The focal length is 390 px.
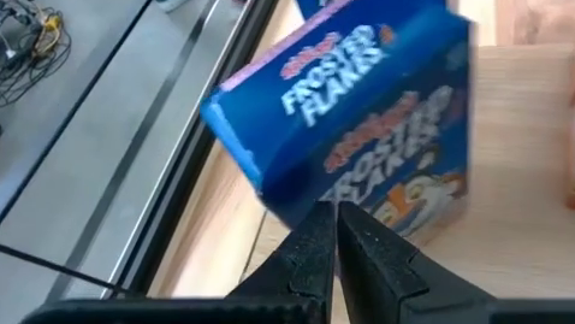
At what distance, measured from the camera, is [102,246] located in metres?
1.53

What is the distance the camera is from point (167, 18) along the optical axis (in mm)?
2183

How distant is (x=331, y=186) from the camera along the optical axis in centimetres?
10.9

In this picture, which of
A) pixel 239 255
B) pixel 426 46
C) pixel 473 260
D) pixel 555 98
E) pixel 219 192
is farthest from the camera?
pixel 219 192

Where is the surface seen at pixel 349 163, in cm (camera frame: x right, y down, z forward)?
(1.7, 0.0, 10.6)

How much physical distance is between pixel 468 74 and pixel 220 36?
196.2 cm

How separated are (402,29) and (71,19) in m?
2.98

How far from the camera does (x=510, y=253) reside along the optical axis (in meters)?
0.18

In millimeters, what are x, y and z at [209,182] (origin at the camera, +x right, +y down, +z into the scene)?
(-63, 17, 323)

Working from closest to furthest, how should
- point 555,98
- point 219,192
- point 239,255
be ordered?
point 555,98 → point 239,255 → point 219,192

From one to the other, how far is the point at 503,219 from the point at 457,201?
0.03 m

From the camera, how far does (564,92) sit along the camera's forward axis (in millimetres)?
204

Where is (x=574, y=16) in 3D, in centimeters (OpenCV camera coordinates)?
(21.3, -10.8, 27.7)

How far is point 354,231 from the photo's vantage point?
0.08m

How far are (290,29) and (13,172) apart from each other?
312mm

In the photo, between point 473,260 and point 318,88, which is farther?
point 473,260

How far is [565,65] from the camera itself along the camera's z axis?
21.2 centimetres

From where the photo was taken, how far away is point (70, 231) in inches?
64.05

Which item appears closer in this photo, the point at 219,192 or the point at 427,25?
the point at 427,25

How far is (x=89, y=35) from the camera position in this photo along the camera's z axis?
2359mm

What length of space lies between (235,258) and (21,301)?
5.410 ft

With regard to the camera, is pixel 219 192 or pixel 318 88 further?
pixel 219 192

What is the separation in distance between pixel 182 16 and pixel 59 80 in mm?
788
